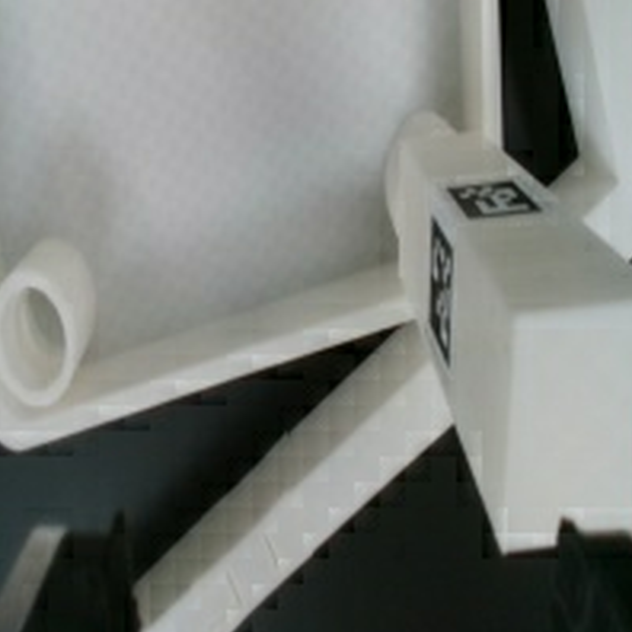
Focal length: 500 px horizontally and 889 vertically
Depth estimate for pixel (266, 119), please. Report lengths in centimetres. Roughly 21.2 cm from the viewpoint.
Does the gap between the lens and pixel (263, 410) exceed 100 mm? Yep
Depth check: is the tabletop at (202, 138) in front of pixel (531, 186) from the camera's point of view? Nope
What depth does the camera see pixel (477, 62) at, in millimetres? Its depth is about 203 mm.
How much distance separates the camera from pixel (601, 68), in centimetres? Estimated at 19.1 cm.
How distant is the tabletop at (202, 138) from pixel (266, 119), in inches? Straight line: 1.1 in.
